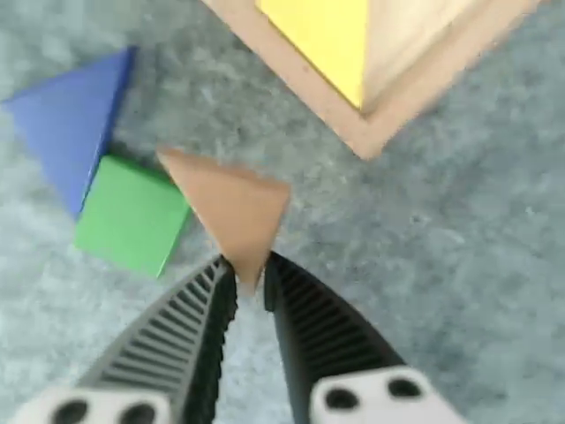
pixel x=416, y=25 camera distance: 12.5 centimeters
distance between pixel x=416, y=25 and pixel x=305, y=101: 4.1 centimeters
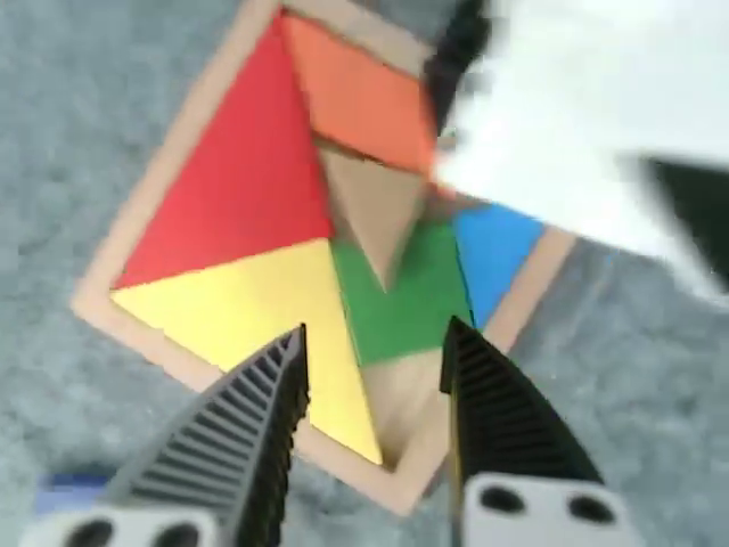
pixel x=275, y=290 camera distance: 15.9 centimeters
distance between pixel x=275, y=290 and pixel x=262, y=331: 1.3 centimeters
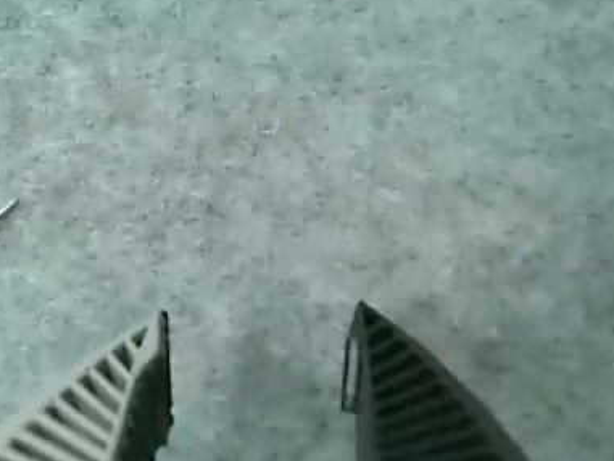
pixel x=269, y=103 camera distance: 15.5 centimeters
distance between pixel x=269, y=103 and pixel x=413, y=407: 7.7 centimeters
